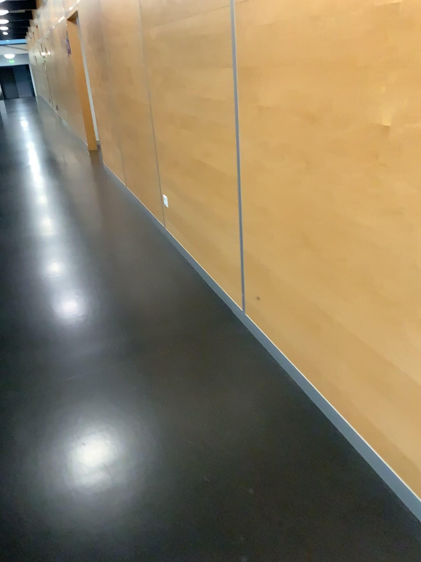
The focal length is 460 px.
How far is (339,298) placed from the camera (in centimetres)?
166

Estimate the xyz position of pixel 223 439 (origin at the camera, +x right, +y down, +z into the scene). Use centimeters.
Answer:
(6, 65, 185)

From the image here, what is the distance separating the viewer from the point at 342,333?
169cm

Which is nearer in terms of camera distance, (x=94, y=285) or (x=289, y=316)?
(x=289, y=316)

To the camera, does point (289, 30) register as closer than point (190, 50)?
Yes

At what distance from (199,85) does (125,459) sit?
1.90 metres

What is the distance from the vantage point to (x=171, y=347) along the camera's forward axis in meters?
2.48

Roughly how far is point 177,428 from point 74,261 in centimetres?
208

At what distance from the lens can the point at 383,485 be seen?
1.59 m

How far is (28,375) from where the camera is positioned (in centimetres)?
231

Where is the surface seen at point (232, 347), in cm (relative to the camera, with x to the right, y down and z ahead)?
(12, 38, 244)

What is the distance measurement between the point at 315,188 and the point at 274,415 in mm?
949

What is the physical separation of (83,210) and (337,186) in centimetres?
379

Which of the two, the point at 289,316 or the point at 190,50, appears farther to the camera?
the point at 190,50

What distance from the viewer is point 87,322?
2746 mm

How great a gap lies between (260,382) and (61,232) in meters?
2.80

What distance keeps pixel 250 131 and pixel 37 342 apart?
1605 mm

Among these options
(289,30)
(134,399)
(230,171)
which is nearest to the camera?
(289,30)

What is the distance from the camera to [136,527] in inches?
60.1

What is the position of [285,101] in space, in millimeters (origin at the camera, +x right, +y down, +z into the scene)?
(280, -645, 1726)

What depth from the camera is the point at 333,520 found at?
4.93 ft

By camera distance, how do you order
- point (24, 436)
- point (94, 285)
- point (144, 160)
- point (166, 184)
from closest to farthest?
point (24, 436)
point (94, 285)
point (166, 184)
point (144, 160)

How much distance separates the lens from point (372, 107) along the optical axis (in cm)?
129
